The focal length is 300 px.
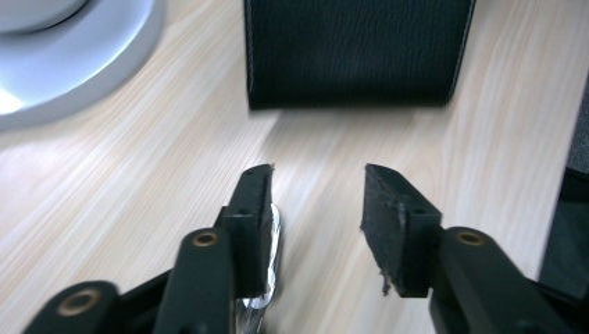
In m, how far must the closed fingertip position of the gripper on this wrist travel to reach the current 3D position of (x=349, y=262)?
0.050

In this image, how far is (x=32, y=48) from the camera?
18.3cm

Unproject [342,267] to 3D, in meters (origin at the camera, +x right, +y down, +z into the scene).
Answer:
(0.022, 0.047, 0.142)

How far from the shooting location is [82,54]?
0.179m

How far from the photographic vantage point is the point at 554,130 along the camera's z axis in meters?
0.164

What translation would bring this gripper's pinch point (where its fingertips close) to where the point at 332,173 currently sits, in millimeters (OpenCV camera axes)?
(11, -4, 46)

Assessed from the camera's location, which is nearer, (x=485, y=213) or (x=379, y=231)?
(x=379, y=231)

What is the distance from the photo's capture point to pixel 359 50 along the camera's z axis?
0.138 metres

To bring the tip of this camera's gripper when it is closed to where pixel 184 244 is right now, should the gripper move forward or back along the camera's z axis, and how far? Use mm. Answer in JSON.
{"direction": "back", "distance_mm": 44}

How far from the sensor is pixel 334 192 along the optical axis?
0.510 feet

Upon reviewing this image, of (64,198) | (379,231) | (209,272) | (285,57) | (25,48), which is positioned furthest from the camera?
(25,48)

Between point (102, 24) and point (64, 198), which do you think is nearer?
point (64, 198)

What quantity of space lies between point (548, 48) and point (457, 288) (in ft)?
0.664

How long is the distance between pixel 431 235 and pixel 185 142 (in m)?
0.139

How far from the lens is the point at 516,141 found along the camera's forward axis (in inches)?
6.37

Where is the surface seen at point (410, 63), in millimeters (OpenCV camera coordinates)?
(54, -48, 140)

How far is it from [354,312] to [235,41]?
0.173 metres

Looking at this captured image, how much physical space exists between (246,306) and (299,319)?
1.01 inches

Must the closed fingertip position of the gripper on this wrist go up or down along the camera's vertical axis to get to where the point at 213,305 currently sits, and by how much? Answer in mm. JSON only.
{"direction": "down", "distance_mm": 17}

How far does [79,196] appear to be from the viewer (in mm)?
160

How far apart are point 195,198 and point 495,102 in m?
0.176

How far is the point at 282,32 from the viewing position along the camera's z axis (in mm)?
134

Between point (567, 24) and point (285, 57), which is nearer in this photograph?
point (285, 57)

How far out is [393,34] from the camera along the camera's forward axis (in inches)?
5.35

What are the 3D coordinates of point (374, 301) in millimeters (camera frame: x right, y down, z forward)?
(36, 61, 136)

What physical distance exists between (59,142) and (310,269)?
0.159 metres

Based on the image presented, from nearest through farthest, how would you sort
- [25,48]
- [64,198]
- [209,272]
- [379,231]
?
[209,272] < [379,231] < [64,198] < [25,48]
